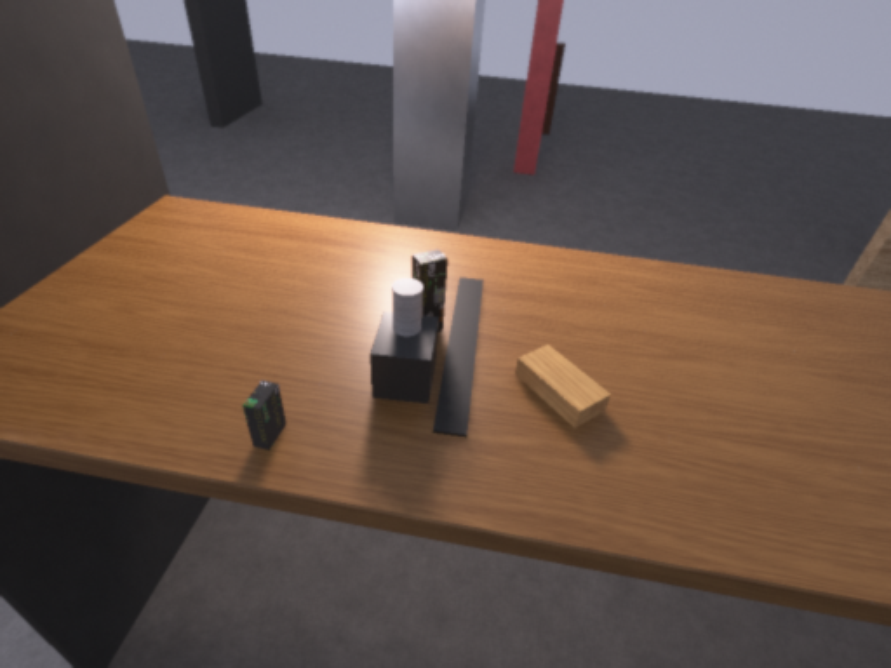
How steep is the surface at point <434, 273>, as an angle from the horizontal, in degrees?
90
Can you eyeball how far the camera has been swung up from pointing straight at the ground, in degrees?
51
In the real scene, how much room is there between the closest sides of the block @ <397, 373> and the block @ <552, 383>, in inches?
3.5
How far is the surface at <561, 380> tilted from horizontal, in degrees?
1
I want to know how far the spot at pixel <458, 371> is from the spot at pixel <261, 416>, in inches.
8.4
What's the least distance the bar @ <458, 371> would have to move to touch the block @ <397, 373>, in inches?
0.4
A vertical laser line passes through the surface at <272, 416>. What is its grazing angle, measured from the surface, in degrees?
0
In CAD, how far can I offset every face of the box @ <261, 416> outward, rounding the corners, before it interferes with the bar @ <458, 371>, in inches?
5.6
